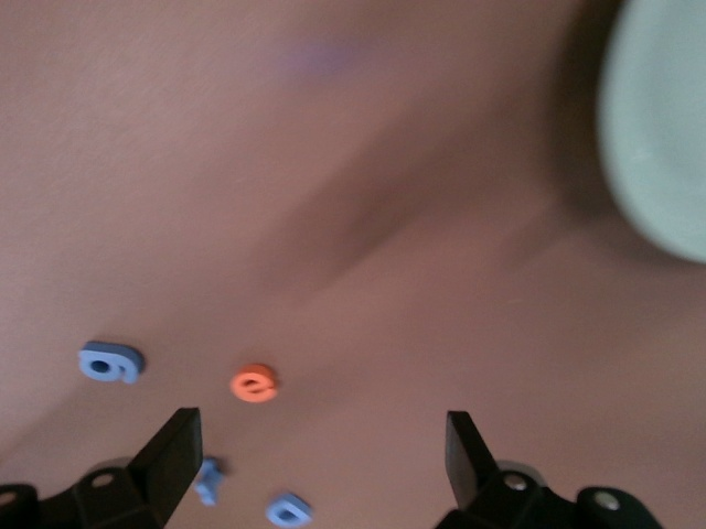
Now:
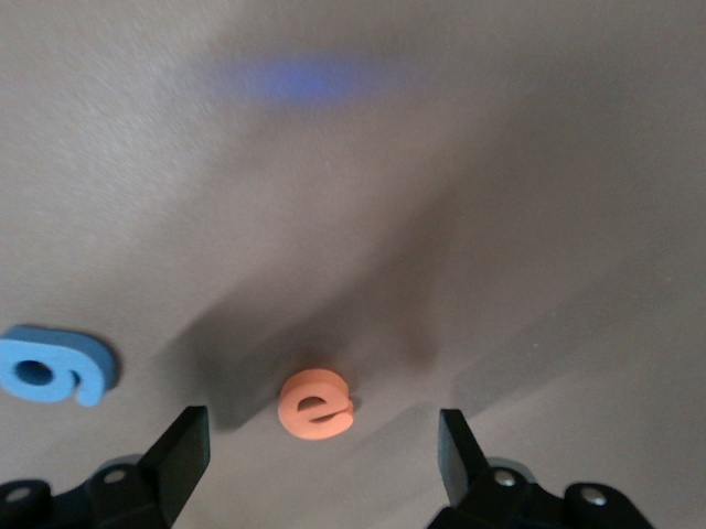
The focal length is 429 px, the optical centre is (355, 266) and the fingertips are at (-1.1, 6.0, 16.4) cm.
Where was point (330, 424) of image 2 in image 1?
[261, 394]
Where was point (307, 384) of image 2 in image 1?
[248, 373]
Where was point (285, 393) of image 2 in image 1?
[235, 376]
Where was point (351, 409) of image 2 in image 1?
[275, 386]
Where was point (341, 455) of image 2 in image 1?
[271, 411]
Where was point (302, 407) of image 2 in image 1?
[246, 384]
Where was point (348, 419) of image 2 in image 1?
[272, 392]
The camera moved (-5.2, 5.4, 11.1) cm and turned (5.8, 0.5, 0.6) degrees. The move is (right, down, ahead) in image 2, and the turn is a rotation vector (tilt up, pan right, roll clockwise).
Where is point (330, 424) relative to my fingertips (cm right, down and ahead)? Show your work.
Match in image 1: (261, 394)
Lens distortion: small
With the camera's turn undone = (261, 394) rotated by (-5.8, -0.5, -0.6) degrees = (255, 444)
Disparity in x = 255 - 330 = -75 px
Pixels from centre = 255 - 355 = -100 px
Depth = (focal length · move right - pixels from centre · move ahead) / disparity = (429 · (-5.2) - (-100) · 11.1) / (-75) = (-2230.8 - (-1110)) / (-75) = -1120.8 / (-75) = 14.9 cm
Right of the camera = (x - centre x) · depth / focal length = (330 - 355) · 14.9 / 429 = -0.9 cm
Down from the camera = (y - centre y) · depth / focal length = (424 - 266) · 14.9 / 429 = 5.5 cm
From the fingertips = (right, down, depth) - fingertips = (-0.9, 5.5, 14.9) - (-1.1, 6.0, 16.4) = (0.2, -0.5, -1.5) cm
Between the fingers? yes
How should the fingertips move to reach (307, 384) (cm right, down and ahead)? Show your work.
Match in image 1: (248, 373)
Lens distortion: small
With the camera's turn undone = (248, 373) rotated by (-5.8, -0.5, -0.6) degrees = (242, 422)
Disparity in x = 242 - 307 = -65 px
Pixels from centre = 242 - 355 = -113 px
Depth = (focal length · move right - pixels from centre · move ahead) / disparity = (429 · (-5.2) - (-113) · 11.1) / (-65) = (-2230.8 - (-1254.3)) / (-65) = -976.5 / (-65) = 15.0 cm
Right of the camera = (x - centre x) · depth / focal length = (307 - 355) · 15.0 / 429 = -1.7 cm
Down from the camera = (y - centre y) · depth / focal length = (384 - 266) · 15.0 / 429 = 4.1 cm
From the fingertips = (right, down, depth) - fingertips = (-1.7, 4.1, 15.0) - (-1.1, 6.0, 16.4) = (-0.6, -1.9, -1.4) cm
Between the fingers? no
